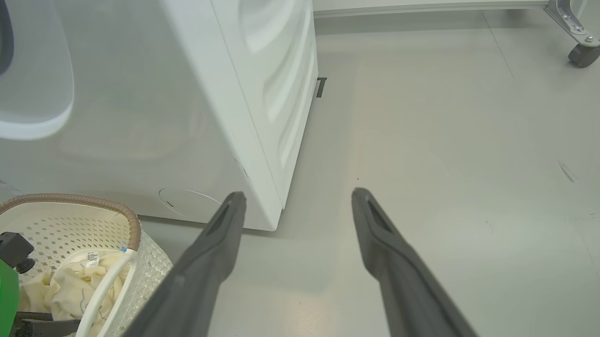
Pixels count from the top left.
[INFO] nearer item, the washing machine at (256, 77) vs the spot at (393, 188): the washing machine at (256, 77)
[INFO] distance from camera to the spot at (257, 139): 0.304 metres
[INFO] the spot at (563, 201) z distance from camera: 0.401 metres
[INFO] the spot at (97, 209) camera depth: 0.355 metres
[INFO] farther of the spot at (249, 263) and the spot at (53, 103): the spot at (249, 263)
[INFO] estimated 3D distance, the spot at (249, 263) to the washing machine at (256, 77): 0.275 metres
[INFO] estimated 3D distance, the spot at (563, 201) to the spot at (97, 209): 0.672 metres
